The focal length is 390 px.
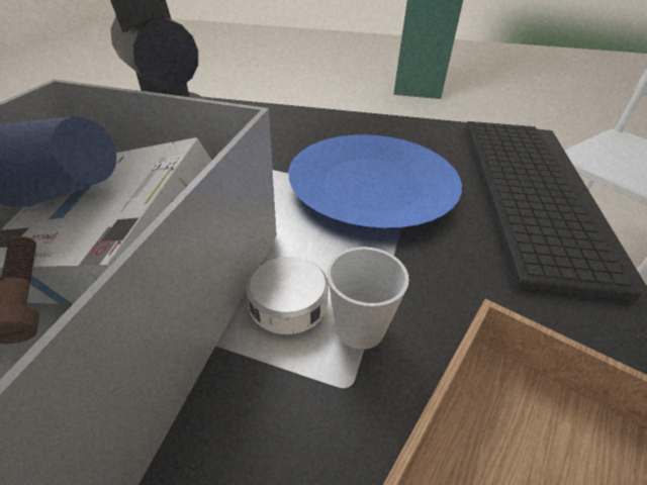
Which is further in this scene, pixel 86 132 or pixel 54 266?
pixel 86 132

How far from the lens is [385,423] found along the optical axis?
1.092 ft

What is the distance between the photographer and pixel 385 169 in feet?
2.10

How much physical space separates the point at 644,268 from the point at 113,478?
155.2 centimetres

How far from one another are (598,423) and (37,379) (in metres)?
0.41

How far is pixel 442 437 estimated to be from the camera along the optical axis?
323 millimetres

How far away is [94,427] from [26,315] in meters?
0.12

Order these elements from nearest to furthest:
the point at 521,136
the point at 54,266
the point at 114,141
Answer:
the point at 54,266, the point at 114,141, the point at 521,136

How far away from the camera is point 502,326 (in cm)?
36.5

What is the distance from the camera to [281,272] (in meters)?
0.41

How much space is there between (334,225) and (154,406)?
12.32 inches

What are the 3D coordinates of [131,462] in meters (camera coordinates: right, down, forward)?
(-0.136, 0.156, 0.279)

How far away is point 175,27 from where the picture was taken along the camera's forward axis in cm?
62.7

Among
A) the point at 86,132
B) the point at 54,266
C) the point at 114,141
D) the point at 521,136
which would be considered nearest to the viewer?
the point at 54,266

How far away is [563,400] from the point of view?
35.0cm

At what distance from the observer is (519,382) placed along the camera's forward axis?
36.2 cm

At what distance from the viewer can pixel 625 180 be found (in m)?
1.25

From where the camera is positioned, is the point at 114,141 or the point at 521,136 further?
the point at 521,136

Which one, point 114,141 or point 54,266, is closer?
point 54,266

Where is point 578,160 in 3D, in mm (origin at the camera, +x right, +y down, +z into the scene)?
(873, -282, 1343)

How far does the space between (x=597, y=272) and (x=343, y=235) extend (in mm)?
302

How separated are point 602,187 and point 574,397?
2.17 m

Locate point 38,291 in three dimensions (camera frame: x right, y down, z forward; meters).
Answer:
(-0.271, 0.047, 0.373)
